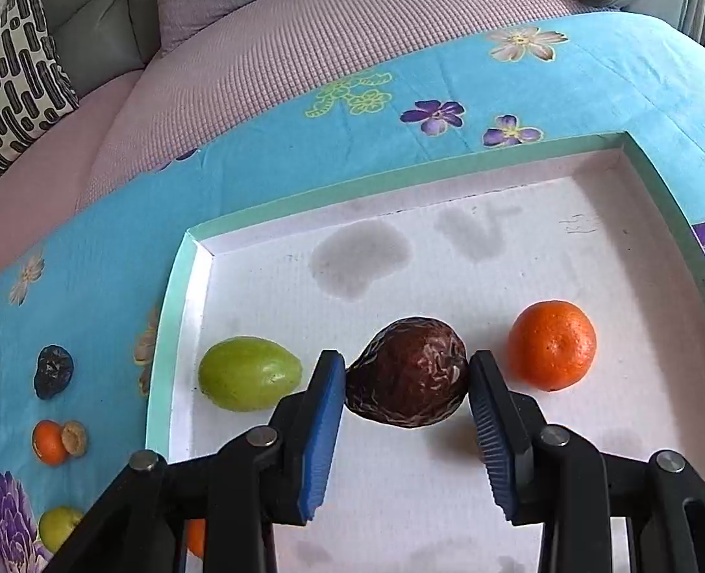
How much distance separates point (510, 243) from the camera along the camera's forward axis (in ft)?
0.679

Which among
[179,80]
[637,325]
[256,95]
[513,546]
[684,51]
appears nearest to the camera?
[513,546]

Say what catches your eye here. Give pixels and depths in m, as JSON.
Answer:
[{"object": "green fruit", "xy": [249, 373], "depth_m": 0.183}, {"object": "white tray", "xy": [600, 236], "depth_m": 0.190}, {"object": "dark brown wrinkled fruit", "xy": [411, 372], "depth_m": 0.104}, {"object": "orange", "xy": [552, 346], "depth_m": 0.145}]

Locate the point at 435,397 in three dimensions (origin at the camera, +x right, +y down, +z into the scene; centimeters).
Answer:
(2.2, 3.0, 10.4)

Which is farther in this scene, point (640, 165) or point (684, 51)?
point (684, 51)

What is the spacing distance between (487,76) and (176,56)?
546 mm

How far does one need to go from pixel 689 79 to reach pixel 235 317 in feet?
1.335

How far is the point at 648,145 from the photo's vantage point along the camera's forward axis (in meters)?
0.203

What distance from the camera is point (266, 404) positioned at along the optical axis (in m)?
0.189

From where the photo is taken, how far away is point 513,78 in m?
0.274

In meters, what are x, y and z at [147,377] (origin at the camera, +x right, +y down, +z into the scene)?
(-0.144, 0.065, 0.248)

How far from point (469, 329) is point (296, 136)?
0.722 ft

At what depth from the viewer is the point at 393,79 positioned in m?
0.317

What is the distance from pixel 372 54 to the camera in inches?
14.60

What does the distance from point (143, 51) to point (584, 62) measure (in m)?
0.954

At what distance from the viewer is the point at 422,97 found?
11.53 inches

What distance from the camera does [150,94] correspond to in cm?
50.7

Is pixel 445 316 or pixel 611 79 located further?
pixel 611 79
